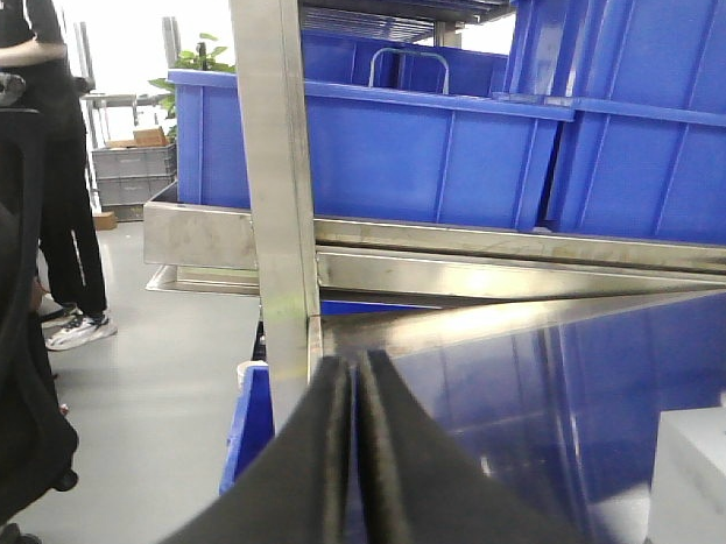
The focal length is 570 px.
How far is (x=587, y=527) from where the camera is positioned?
329 mm

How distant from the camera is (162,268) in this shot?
687 millimetres

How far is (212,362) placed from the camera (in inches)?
85.09

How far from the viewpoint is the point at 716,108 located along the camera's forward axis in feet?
2.29

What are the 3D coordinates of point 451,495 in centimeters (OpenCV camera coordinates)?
(1.0, 2.6, 7.0)

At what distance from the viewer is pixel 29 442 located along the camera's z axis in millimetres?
963

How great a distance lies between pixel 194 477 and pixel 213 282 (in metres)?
1.08

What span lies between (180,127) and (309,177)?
183mm

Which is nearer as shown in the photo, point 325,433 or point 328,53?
point 325,433

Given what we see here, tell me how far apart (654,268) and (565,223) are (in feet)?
0.38

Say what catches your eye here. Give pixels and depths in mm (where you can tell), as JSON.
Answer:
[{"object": "blue bin", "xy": [641, 110], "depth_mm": 670}, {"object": "person", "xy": [47, 168]}]

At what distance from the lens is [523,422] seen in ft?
1.39

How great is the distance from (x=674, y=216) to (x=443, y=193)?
0.30 m

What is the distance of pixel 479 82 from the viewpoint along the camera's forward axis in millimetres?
1141

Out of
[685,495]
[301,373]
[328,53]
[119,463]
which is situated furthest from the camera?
[119,463]

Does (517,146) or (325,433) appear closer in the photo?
(325,433)

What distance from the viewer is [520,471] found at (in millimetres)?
374

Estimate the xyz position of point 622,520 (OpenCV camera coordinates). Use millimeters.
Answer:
(143, 137, 332)
